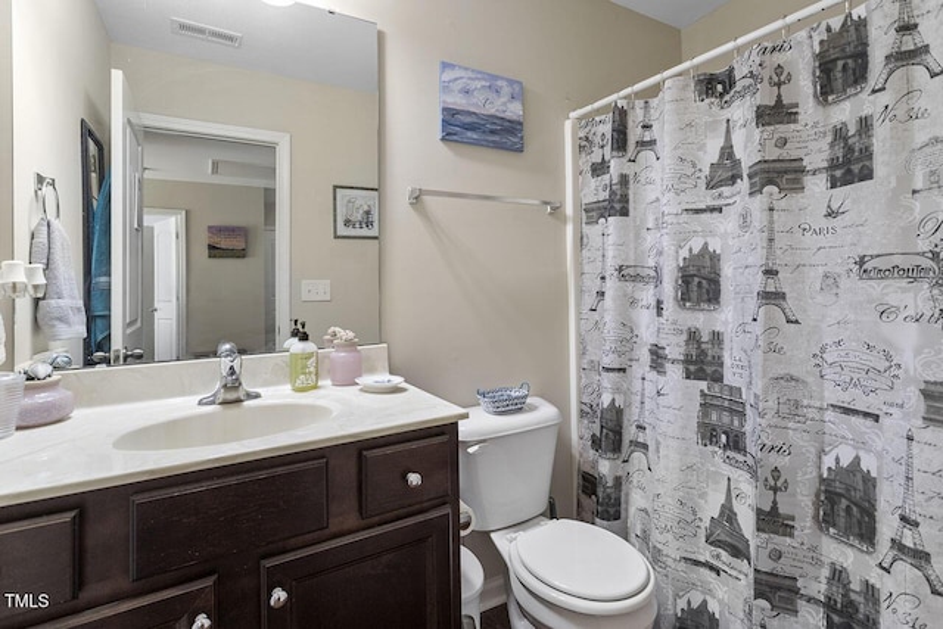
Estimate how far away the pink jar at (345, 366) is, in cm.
137.8
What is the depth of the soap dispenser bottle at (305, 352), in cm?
131.5
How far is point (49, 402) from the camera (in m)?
0.990
